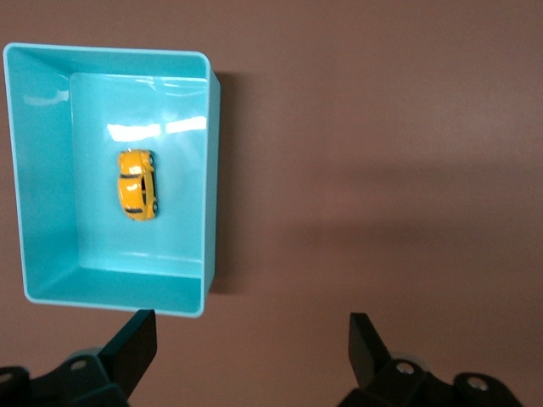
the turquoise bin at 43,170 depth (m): 0.43
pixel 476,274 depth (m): 0.49
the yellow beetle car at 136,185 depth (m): 0.46
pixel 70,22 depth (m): 0.46
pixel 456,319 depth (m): 0.51
